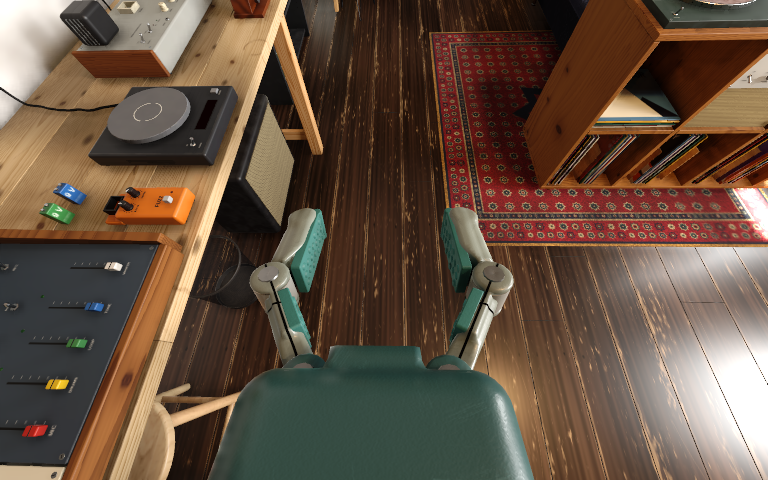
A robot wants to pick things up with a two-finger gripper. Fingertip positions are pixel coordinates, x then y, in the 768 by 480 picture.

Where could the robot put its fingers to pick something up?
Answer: [[75, 355], [85, 332]]

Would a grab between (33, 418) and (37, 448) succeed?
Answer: Yes

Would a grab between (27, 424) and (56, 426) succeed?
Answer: Yes

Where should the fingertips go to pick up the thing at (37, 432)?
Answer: [[32, 445], [46, 414]]

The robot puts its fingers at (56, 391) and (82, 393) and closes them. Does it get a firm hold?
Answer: No

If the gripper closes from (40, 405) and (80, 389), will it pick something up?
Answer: No

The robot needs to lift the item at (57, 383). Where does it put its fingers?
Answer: [[54, 397], [67, 371]]

